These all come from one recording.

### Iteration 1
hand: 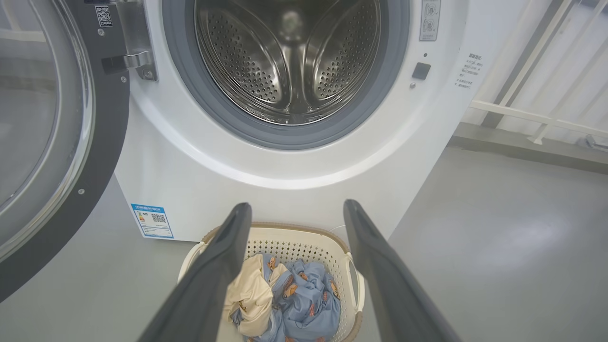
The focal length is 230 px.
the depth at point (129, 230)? 0.543 m
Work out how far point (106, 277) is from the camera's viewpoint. 0.451 m
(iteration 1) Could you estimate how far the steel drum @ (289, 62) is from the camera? 0.605 m

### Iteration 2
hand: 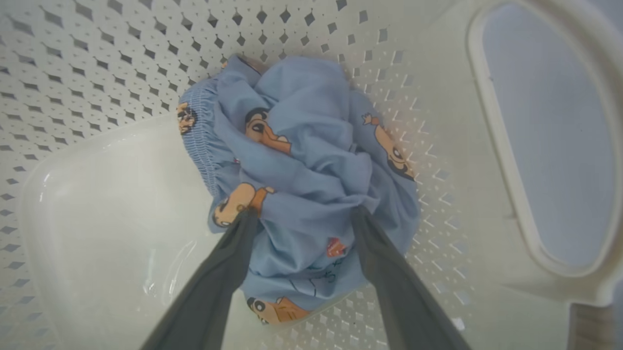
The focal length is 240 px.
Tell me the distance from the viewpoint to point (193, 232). 0.181 m
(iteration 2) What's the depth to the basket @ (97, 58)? 0.100 m
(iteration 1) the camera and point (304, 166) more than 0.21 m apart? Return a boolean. true
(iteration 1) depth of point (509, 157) 1.235 m
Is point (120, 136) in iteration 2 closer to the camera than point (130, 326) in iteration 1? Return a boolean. true
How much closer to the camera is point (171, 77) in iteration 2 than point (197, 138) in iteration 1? 0.258 m
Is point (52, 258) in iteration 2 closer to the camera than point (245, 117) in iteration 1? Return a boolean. true
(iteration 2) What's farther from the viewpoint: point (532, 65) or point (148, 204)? point (532, 65)
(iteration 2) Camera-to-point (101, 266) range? 0.170 m
